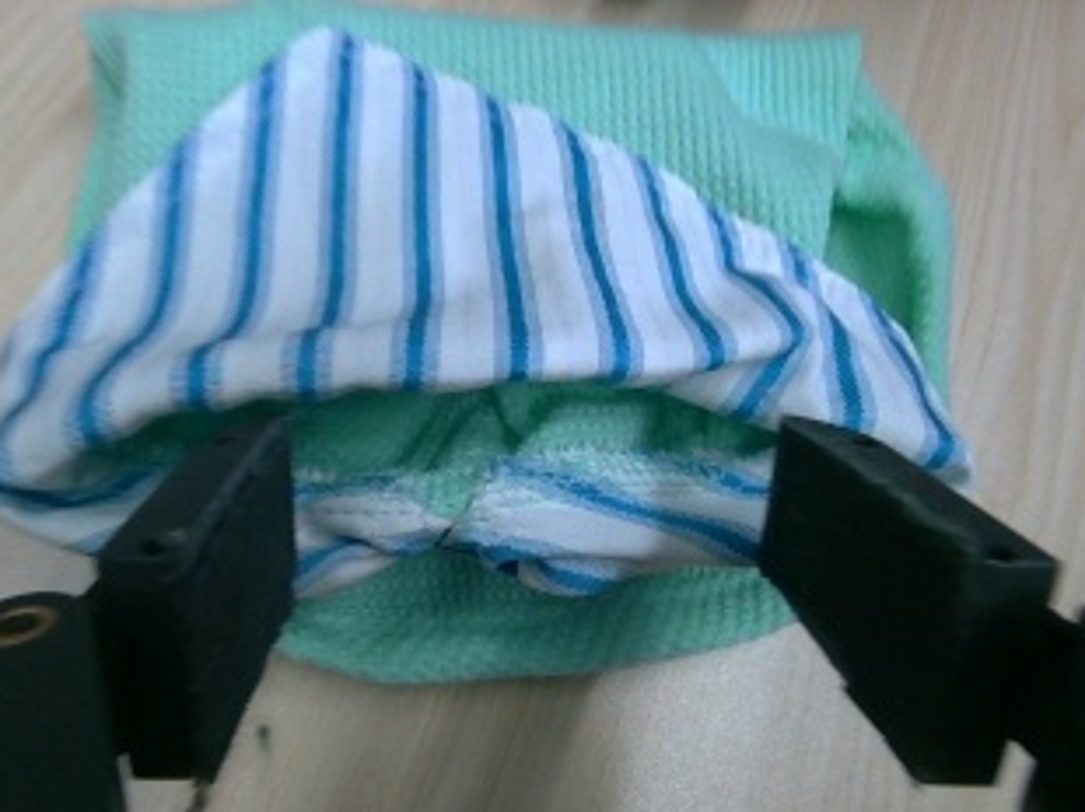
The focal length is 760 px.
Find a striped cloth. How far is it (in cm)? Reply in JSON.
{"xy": [411, 236], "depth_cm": 10.6}
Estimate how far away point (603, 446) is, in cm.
11.5
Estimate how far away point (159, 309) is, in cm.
10.1
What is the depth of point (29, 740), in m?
0.053
